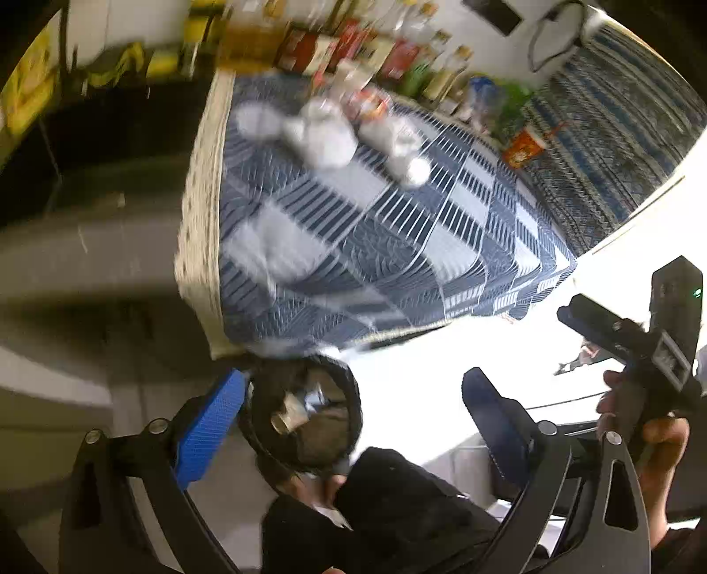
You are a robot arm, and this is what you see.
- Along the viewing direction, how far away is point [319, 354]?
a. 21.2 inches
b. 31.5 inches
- a
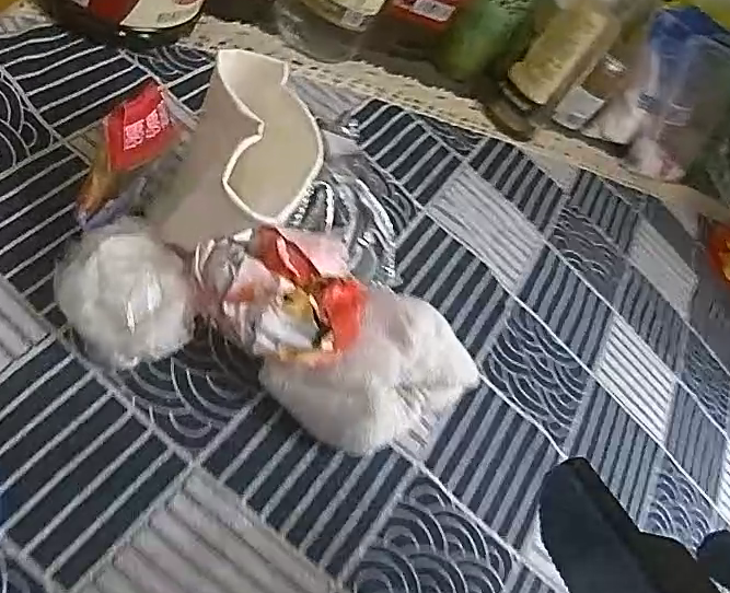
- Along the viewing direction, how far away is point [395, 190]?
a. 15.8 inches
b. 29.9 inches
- a
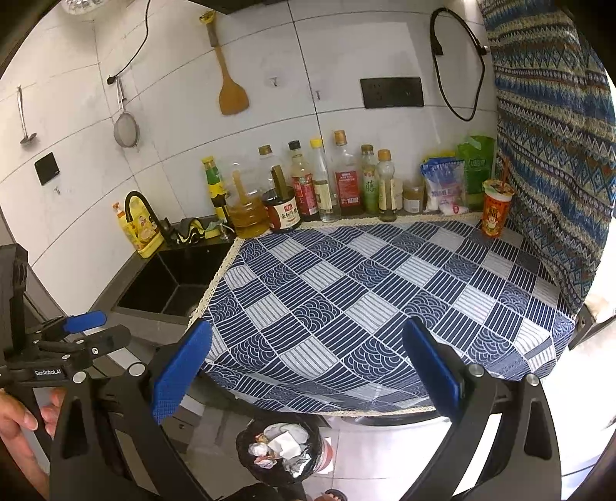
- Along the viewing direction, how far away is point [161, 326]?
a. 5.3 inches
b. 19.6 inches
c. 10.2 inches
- b
